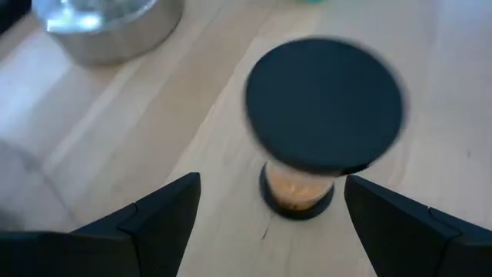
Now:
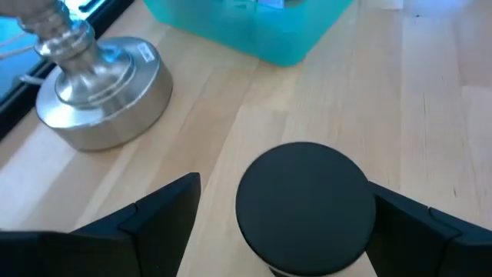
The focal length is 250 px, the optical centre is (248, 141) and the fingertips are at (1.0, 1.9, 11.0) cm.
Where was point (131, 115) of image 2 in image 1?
[134, 29]
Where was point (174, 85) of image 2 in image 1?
[185, 5]
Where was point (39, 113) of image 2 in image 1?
[35, 12]
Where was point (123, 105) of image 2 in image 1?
[125, 13]
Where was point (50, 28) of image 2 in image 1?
out of view
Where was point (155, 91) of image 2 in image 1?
[166, 4]
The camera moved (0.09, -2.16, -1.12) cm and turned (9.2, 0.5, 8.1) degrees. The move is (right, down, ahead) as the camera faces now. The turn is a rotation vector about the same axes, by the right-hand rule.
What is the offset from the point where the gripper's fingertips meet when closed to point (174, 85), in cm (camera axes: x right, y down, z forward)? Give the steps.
Same point in image 1: (185, 5)
Lens distortion: small
Corrected for the turn = (185, 5) rotated by (-9.2, -0.5, -8.1) degrees = (172, 62)
Disparity in y = 62 - 85 = -23 px
Pixels from centre = 62 - 141 = -79 px
Depth = (focal length * move down - pixels from centre * move ahead) / disparity = (250 * (-2.16) - (-79) * (-1.12)) / (-23) = (-540 - 88.48) / (-23) = -628.48 / (-23) = 27.3 cm
Right of the camera = (x - centre x) * depth / focal length = (174 - 248) * 27.3 / 250 = -8.1 cm
Down from the camera = (y - centre y) * depth / focal length = (85 - 141) * 27.3 / 250 = -6.1 cm
From the fingertips = (right, down, depth) - fingertips = (-8.1, -6.1, 27.3) - (1.0, 1.9, 11.0) = (-9.1, -8.0, 16.3) cm
Is that point where the fingertips would close? no
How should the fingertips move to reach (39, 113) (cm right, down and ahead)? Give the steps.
Same point in image 1: (35, 12)
Lens distortion: small
Corrected for the turn = (35, 12) rotated by (-9.2, -0.5, -8.1) degrees = (31, 87)
Disparity in y = 87 - 113 = -26 px
Pixels from centre = 87 - 141 = -54 px
Depth = (focal length * move down - pixels from centre * move ahead) / disparity = (250 * (-2.16) - (-54) * (-1.12)) / (-26) = (-540 - 60.48) / (-26) = -600.48 / (-26) = 23.1 cm
Right of the camera ≈ -19.6 cm
Down from the camera ≈ -2.6 cm
From the fingertips = (right, down, depth) - fingertips = (-19.6, -2.6, 23.1) - (1.0, 1.9, 11.0) = (-20.6, -4.5, 12.1) cm
Is that point where the fingertips would close? no
